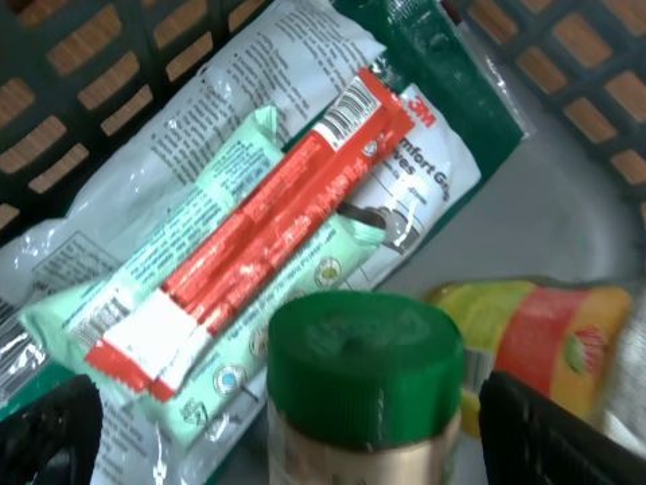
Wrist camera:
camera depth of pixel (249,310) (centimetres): 16.2
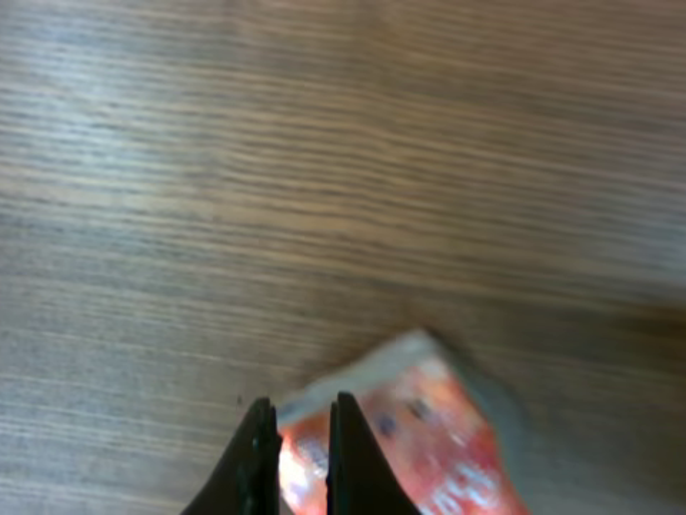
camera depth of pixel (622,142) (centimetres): 13.6
